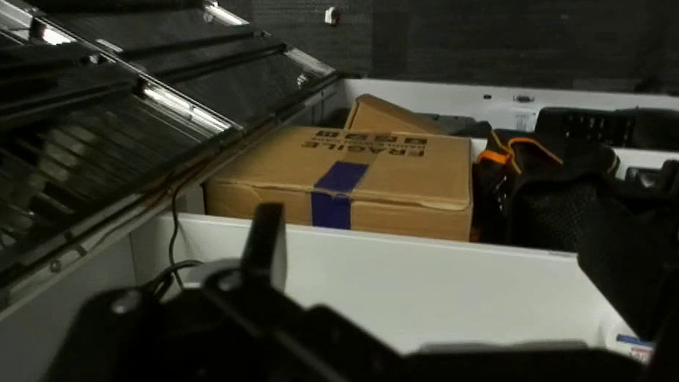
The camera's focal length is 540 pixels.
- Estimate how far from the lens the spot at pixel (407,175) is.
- 0.681 m
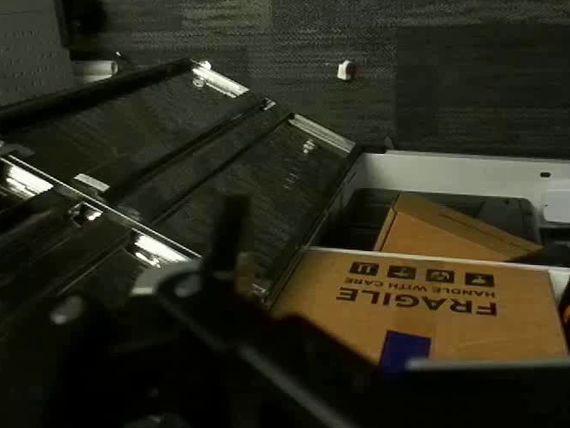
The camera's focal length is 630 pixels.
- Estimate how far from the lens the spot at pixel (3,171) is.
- 0.669 m
